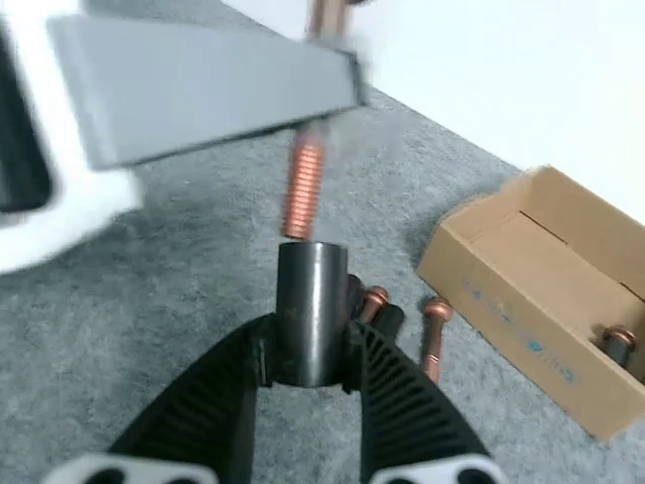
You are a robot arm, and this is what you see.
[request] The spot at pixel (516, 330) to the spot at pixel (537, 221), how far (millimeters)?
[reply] roughly 159 mm
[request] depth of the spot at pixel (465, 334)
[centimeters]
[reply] roughly 29.4 cm
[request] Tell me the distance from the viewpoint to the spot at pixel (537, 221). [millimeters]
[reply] roughly 398 mm
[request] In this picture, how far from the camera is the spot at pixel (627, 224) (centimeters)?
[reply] roughly 34.7 cm
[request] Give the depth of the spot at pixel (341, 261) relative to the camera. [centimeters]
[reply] roughly 12.8 cm
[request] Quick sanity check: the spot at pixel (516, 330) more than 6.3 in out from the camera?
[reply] yes
